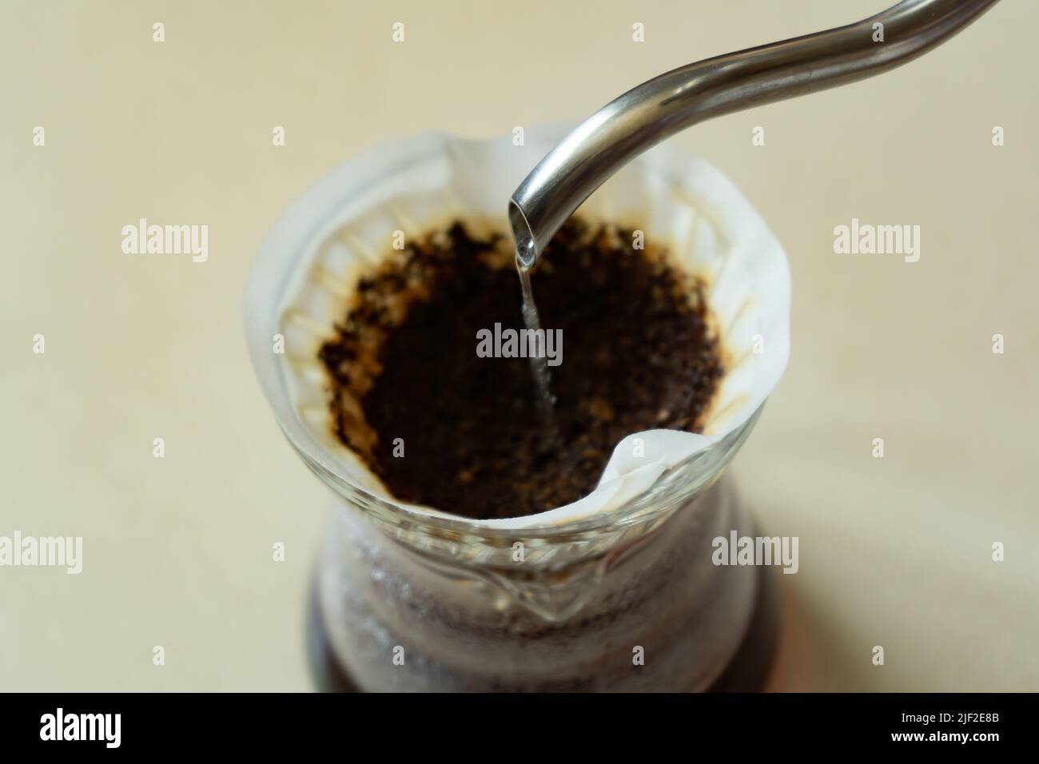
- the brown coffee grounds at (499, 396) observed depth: 386 millimeters
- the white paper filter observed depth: 394 millimeters
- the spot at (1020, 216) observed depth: 501 millimeters
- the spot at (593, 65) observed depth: 535 millimeters
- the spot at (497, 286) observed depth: 396 millimeters
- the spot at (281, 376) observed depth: 360 millimeters
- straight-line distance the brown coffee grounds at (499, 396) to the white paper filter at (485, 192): 45 millimeters
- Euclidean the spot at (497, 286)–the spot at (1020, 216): 180 millimeters
